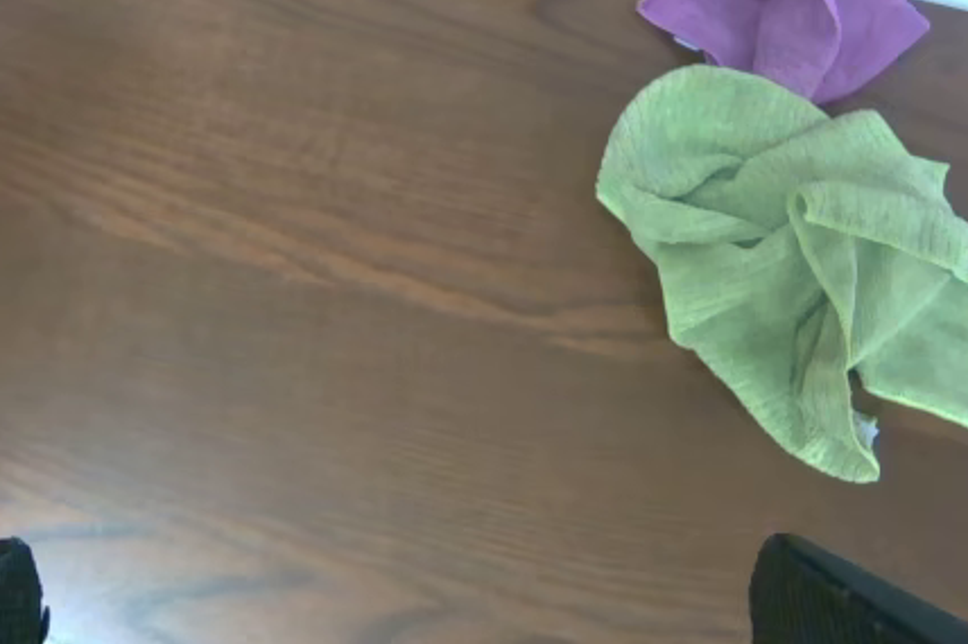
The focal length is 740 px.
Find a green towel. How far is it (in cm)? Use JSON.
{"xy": [831, 279], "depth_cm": 43.2}
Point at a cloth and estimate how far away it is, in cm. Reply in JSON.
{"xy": [790, 7], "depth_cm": 51.8}
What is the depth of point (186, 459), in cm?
46.1
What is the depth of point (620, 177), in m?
0.478
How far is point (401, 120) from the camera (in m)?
0.529
